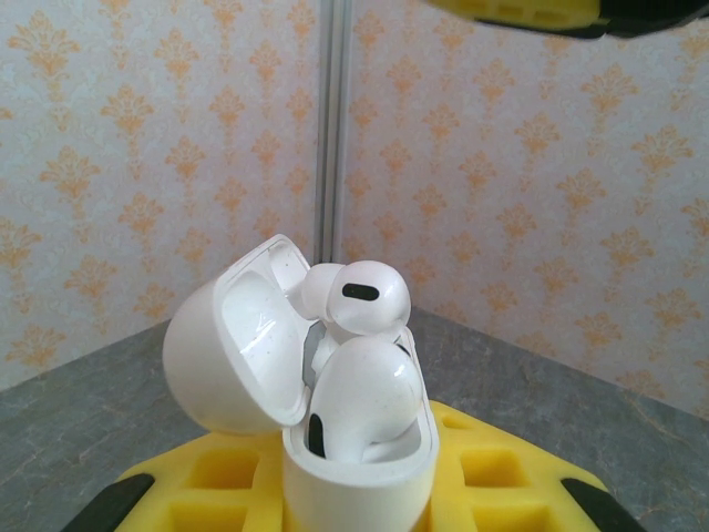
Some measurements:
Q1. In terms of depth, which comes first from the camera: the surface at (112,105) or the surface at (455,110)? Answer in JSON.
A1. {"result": "surface at (112,105)"}

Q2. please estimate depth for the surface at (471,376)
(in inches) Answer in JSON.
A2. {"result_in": 21.6}

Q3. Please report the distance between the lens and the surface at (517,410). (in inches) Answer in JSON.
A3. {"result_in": 19.5}

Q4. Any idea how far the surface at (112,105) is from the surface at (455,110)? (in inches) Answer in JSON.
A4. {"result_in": 17.7}

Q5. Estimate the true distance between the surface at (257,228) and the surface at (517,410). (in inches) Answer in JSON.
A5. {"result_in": 18.4}

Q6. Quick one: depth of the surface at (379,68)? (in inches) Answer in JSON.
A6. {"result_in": 27.0}

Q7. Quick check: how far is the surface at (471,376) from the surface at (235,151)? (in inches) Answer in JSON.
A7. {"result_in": 17.8}

